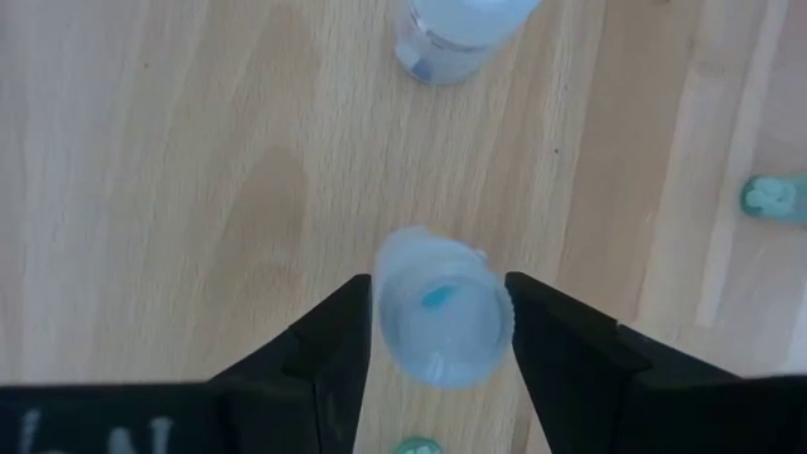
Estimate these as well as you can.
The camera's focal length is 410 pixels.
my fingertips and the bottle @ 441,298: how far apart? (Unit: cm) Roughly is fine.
2 cm
